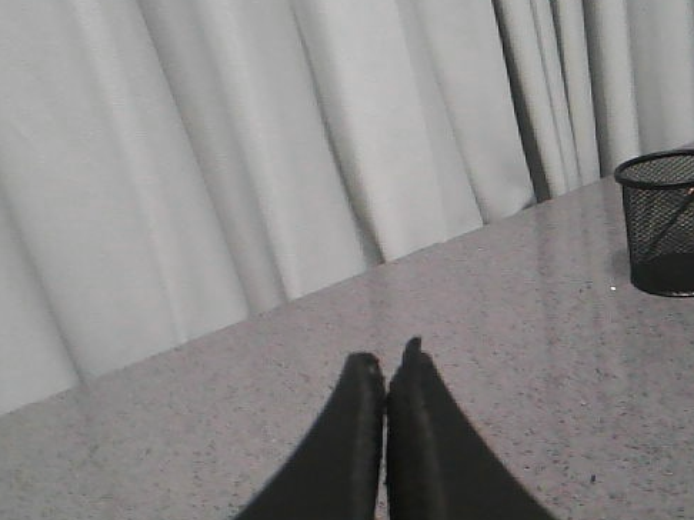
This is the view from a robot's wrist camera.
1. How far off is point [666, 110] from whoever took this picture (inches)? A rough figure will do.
36 inches.
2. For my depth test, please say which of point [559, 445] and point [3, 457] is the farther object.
Point [3, 457].
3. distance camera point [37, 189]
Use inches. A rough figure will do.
24 inches.
